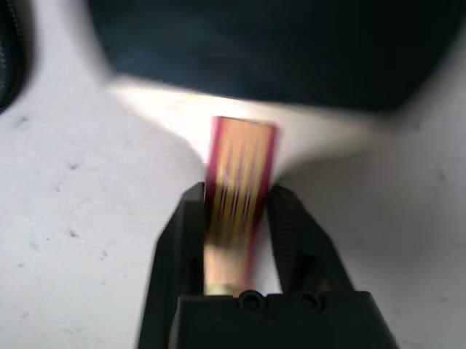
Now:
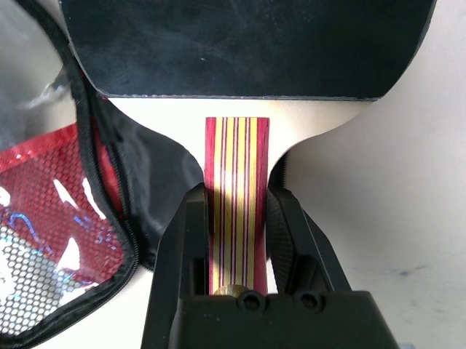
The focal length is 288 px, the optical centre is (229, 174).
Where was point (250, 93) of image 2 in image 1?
moved
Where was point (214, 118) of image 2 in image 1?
moved
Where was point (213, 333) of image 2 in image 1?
on the gripper
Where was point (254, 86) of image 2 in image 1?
moved
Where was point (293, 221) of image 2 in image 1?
on the gripper
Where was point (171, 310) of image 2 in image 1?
on the gripper
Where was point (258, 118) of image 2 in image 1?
moved
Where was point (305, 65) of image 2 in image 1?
moved
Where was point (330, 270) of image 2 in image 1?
on the gripper
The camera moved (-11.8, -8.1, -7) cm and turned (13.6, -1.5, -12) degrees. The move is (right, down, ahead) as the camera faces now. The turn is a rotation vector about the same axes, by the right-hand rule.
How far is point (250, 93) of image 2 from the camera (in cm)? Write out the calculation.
Same point in image 1: it moved, so can't triangulate
Depth by eye: about 11.3 cm
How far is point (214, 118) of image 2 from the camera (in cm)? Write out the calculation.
Same point in image 1: it moved, so can't triangulate
Depth by eye: about 11.8 cm
